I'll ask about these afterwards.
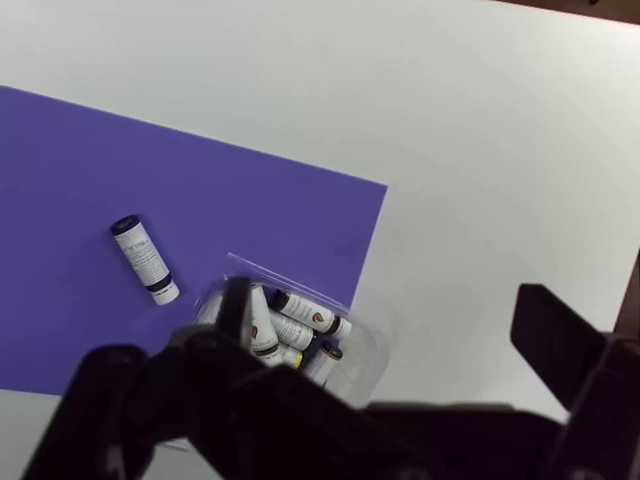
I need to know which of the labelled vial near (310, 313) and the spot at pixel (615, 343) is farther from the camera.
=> The labelled vial near (310, 313), by depth.
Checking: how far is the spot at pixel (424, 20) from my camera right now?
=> It's about 0.419 m away.
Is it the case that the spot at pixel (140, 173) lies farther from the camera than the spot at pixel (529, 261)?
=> No
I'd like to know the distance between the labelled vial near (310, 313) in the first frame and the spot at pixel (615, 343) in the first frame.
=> Close to 0.337 m.
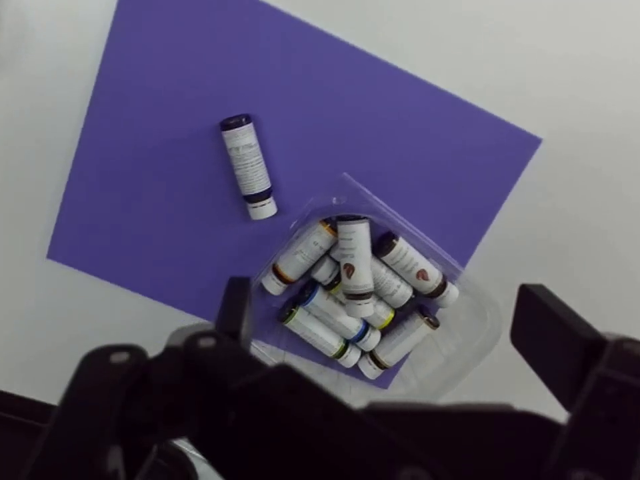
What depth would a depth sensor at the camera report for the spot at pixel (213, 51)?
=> The depth is 0.348 m.
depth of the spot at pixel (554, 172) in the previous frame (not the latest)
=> Approximately 0.501 m.
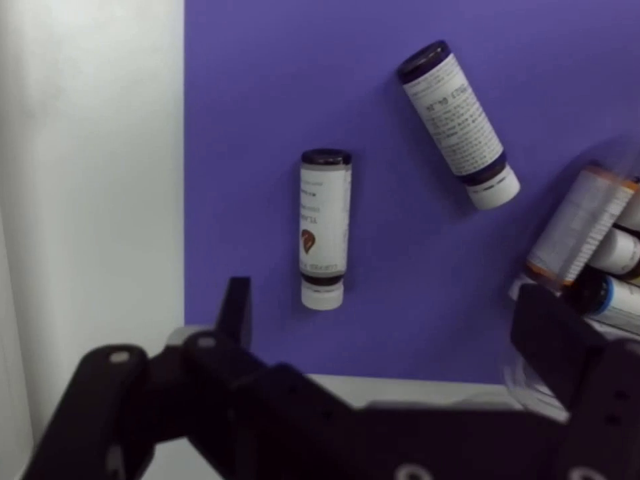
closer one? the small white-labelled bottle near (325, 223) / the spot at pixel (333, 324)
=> The small white-labelled bottle near (325, 223) is closer to the camera.
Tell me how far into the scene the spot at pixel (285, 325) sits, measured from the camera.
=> That's 0.275 m.
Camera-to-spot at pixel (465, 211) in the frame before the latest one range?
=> The camera is 0.402 m from the spot at pixel (465, 211) in the frame before the latest one.
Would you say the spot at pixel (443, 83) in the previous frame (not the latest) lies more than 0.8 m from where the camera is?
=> No
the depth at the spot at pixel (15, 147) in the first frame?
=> Depth: 0.362 m.
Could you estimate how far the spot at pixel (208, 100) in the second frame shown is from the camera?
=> Estimated at 0.361 m.
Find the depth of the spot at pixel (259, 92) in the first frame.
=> I'd estimate 0.399 m.
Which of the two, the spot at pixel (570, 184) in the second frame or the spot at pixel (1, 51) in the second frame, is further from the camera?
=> Looks like the spot at pixel (570, 184) in the second frame.
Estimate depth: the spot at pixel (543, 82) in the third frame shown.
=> 0.235 m, roughly.
